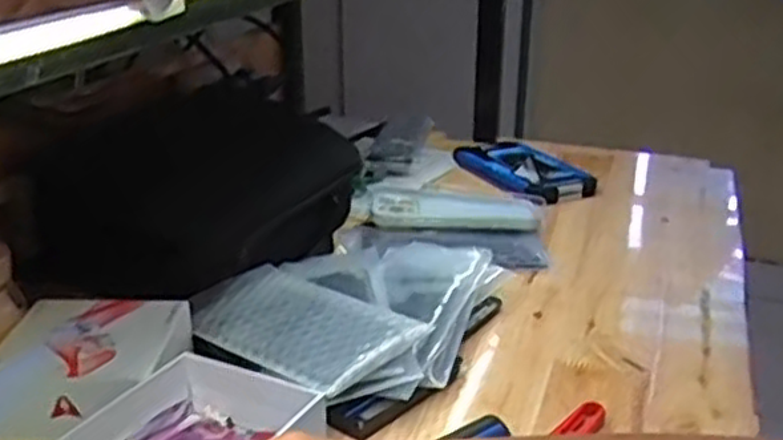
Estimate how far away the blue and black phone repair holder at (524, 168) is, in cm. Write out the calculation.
Edge pixels: (467, 145), (583, 197)
True size ≈ 14.5 cm
Size in the image = √((583 − 467)² + (197 − 145)²) = 127 px
Focal length ≈ 870 px
Depth = focal length × true size ÷ size in the image = 870 × 14.5 ÷ 127 = 99.3 cm
